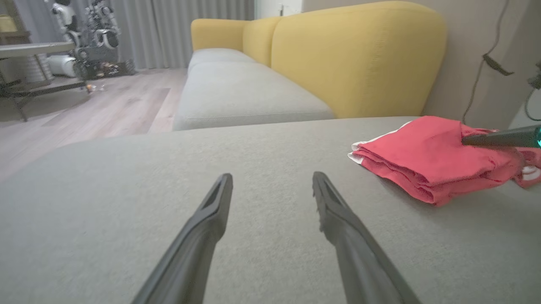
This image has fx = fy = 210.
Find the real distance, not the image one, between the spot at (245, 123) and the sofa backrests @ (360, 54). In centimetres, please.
43.4

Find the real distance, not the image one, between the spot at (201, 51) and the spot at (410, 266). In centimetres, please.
265.1

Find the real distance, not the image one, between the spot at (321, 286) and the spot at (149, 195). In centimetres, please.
22.9

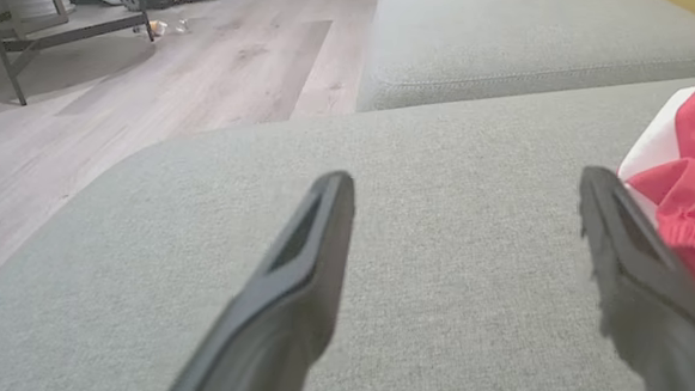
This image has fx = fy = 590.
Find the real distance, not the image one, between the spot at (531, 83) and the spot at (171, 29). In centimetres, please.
230.6

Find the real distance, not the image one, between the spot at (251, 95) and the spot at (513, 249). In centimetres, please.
159.1

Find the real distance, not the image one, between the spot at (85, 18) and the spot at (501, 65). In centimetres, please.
297.4

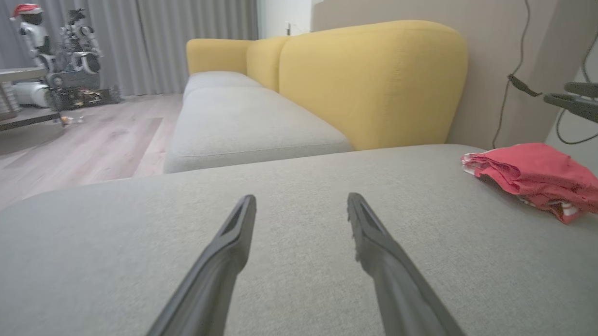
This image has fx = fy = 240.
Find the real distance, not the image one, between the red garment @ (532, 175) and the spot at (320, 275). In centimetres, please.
34.9

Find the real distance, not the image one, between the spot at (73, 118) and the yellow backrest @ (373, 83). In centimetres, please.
267.1

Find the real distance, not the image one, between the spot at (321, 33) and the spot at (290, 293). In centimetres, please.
119.2

